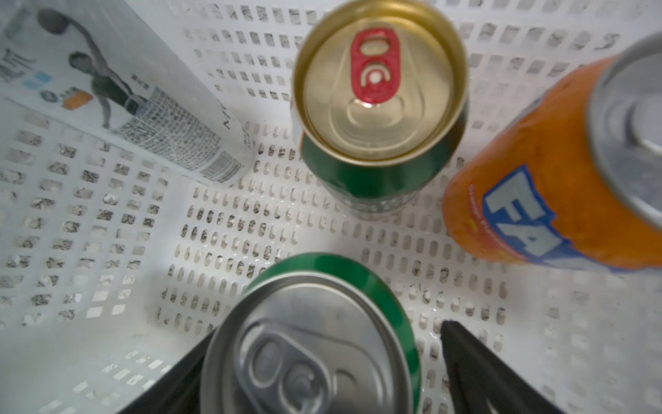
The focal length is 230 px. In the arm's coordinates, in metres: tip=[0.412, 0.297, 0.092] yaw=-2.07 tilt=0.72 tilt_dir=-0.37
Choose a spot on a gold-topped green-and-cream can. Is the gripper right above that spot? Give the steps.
Gold-topped green-and-cream can: at (379, 78)
Spot straight below the gripper: (345, 309)
Offset right in the picture ≈ 0.017 m
Offset up in the picture ≈ 0.074 m
Picture right, in the arm's axes = (cos(yaw), sin(yaw)) = (cos(-2.07), sin(-2.07)) = (-0.479, -0.878)
Picture up, in the arm's axes = (-sin(yaw), cos(yaw)) = (0.878, -0.479)
Move = offset right × picture right + offset up × picture up = 0.017 × (-0.479, -0.878) + 0.074 × (0.878, -0.479) = (0.057, -0.050) m
Target = tip + move = (0.412, 0.297) + (0.057, -0.050) = (0.469, 0.247) m
Distance to move = √(0.057² + (-0.050)²) = 0.076 m
Lined up (within 0.02 m)? 0.076 ≥ 0.02, so no
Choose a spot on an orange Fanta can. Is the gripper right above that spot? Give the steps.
Orange Fanta can: at (530, 200)
Spot straight below the gripper: (345, 309)
Offset right in the picture ≈ 0.070 m
Offset up in the picture ≈ 0.047 m
Picture right, in the arm's axes = (cos(yaw), sin(yaw)) = (cos(-2.07), sin(-2.07)) = (-0.479, -0.878)
Picture up, in the arm's axes = (-sin(yaw), cos(yaw)) = (0.878, -0.479)
Move = offset right × picture right + offset up × picture up = 0.070 × (-0.479, -0.878) + 0.047 × (0.878, -0.479) = (0.008, -0.084) m
Target = tip + move = (0.412, 0.297) + (0.008, -0.084) = (0.420, 0.213) m
Distance to move = √(0.008² + (-0.084)²) = 0.084 m
Lined up (within 0.02 m)? 0.084 ≥ 0.02, so no
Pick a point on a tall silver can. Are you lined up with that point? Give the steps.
Tall silver can: at (125, 97)
Spot straight below the gripper: (345, 309)
Offset right in the picture ≈ -0.079 m
Offset up in the picture ≈ 0.086 m
Picture right, in the arm's axes = (cos(yaw), sin(yaw)) = (cos(-2.07), sin(-2.07)) = (-0.479, -0.878)
Picture up, in the arm's axes = (-sin(yaw), cos(yaw)) = (0.878, -0.479)
Move = offset right × picture right + offset up × picture up = -0.079 × (-0.479, -0.878) + 0.086 × (0.878, -0.479) = (0.113, 0.028) m
Target = tip + move = (0.412, 0.297) + (0.113, 0.028) = (0.525, 0.325) m
Distance to move = √(0.113² + 0.028²) = 0.116 m
Lined up (within 0.02 m)? 0.116 ≥ 0.02, so no
